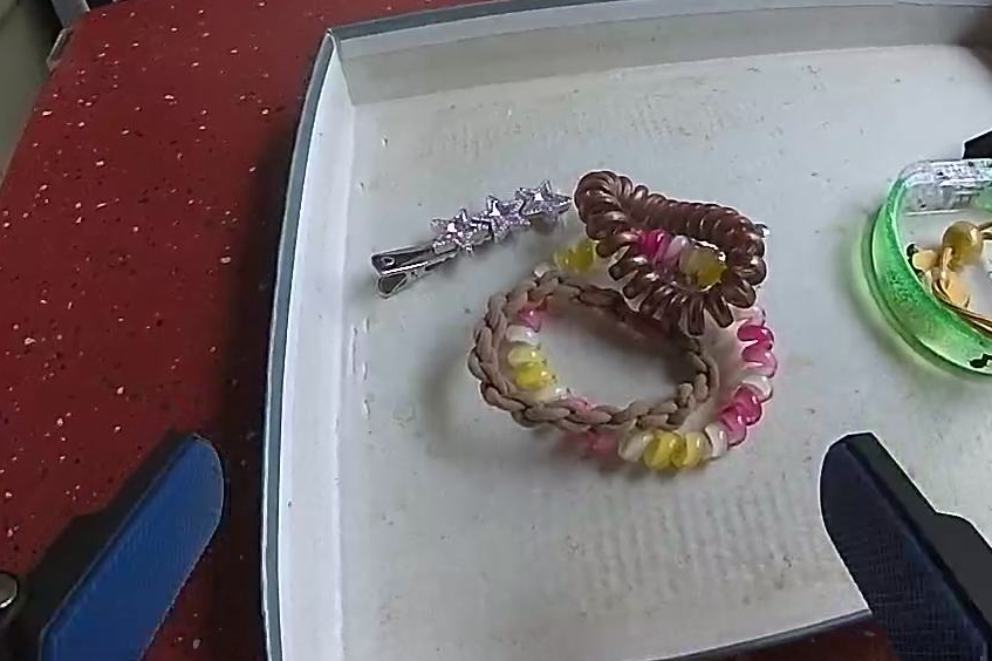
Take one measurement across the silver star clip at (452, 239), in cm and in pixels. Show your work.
True span ≈ 6.1 cm
Edges: (375, 274), (558, 193)
Apparent span = √((558 - 375)² + (274 - 193)²) = 200 px
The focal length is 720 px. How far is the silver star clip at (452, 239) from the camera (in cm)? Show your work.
Distance = focal length · true span / apparent span = 720 · 6.1 / 200 = 22.0 cm
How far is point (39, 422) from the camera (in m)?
0.194
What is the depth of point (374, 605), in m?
0.153
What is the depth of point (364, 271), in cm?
21.8
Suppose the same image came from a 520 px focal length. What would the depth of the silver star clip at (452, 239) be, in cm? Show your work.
Distance = focal length · true span / apparent span = 520 · 6.1 / 200 = 15.9 cm
